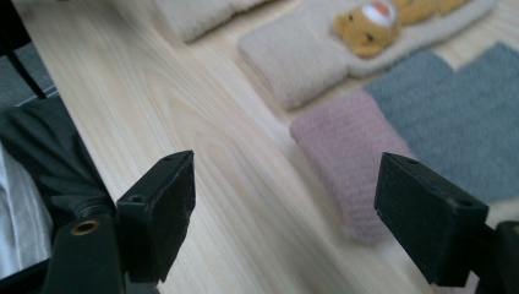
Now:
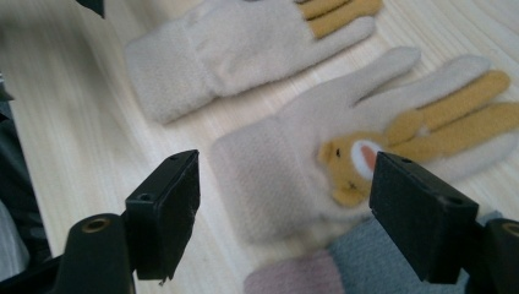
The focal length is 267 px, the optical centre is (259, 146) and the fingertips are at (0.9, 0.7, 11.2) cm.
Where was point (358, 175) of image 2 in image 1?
[372, 24]
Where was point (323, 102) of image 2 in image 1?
out of view
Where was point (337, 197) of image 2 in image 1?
[360, 52]
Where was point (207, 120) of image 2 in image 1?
[228, 35]
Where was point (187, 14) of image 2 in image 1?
out of view
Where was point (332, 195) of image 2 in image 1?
[354, 53]
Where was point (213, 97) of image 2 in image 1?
[232, 11]
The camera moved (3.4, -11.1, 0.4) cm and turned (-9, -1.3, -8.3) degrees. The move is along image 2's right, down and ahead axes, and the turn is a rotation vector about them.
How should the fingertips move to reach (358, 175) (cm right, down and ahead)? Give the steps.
In image 1: (372, 24)
Lens distortion: small
Corrected for the turn = (372, 24) rotated by (9, 1.3, 8.3) degrees = (411, -12)
Shift in y = -12 − 175 = -187 px
Pixels from centre = -12 − 146 = -158 px
Depth = (focal length × move down − pixels from centre × move ahead) / shift = (267 × (-11.1) − (-158) × 0.4) / (-187) = (-2963.7 − (-63.2)) / (-187) = -2900.5 / (-187) = 15.5 cm
Right of the camera = (x − centre x) × depth / focal length = (358 − 259) × 15.5 / 267 = 5.7 cm
Down from the camera = (y − centre y) × depth / focal length = (175 − 146) × 15.5 / 267 = 1.7 cm
Offset = (right, down, depth) − fingertips = (5.7, 1.7, 15.5) − (0.9, 0.7, 11.2) = (4.8, 1.0, 4.3) cm
If I closed now, would that point be between the fingertips? no
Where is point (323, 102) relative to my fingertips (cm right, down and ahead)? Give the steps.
In image 1: out of view, so can't triangulate
Depth by eye ≈ 19.2 cm
Right of the camera = (x − centre x) × depth / focal length = (323 − 259) × 19.2 / 267 = 4.6 cm
Down from the camera = (y − centre y) × depth / focal length = (102 − 146) × 19.2 / 267 = -3.2 cm
Offset = (right, down, depth) − fingertips = (4.6, -3.2, 19.2) − (0.9, 0.7, 11.2) = (3.7, -3.9, 8.0) cm
If I closed now, would that point be between the fingertips? no
